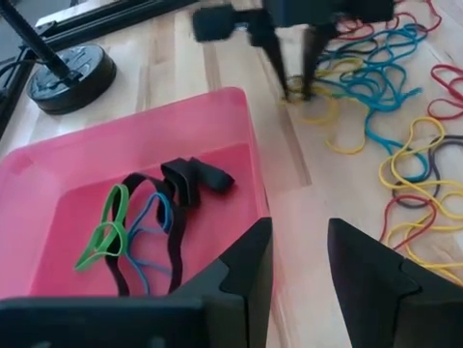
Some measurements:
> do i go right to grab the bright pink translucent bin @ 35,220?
no
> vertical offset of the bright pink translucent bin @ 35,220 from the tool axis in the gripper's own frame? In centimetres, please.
down 9.6 cm
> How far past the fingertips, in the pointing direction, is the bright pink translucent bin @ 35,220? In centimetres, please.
~18.6 cm
